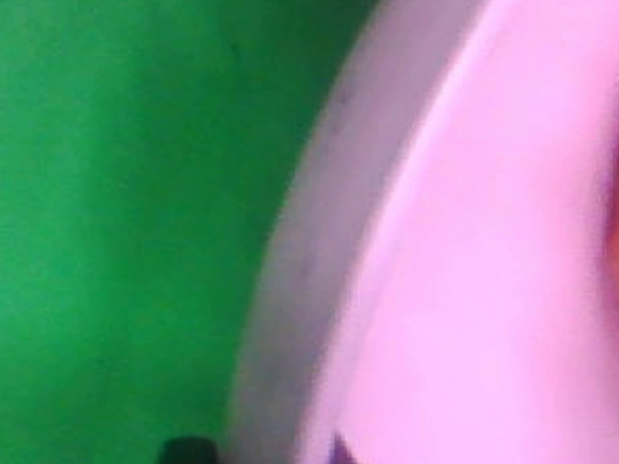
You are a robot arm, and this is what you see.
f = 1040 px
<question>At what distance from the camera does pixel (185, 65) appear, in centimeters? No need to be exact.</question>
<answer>23 centimeters</answer>
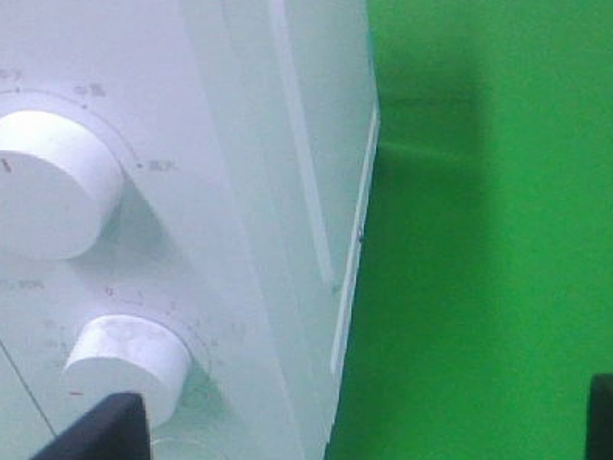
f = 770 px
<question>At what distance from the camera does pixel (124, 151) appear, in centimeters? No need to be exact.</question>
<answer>21 centimeters</answer>
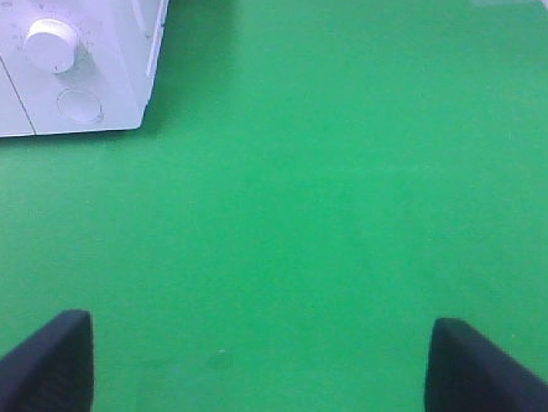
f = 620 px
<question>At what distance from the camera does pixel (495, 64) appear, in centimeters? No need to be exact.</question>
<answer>56 centimeters</answer>
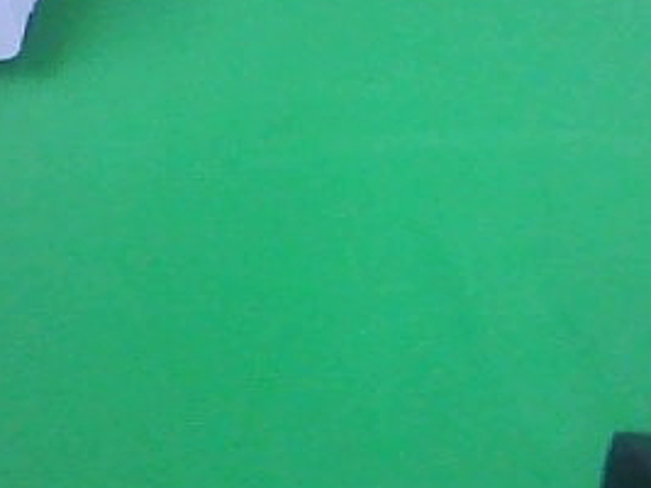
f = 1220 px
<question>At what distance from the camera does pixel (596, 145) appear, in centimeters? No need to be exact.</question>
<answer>48 centimeters</answer>
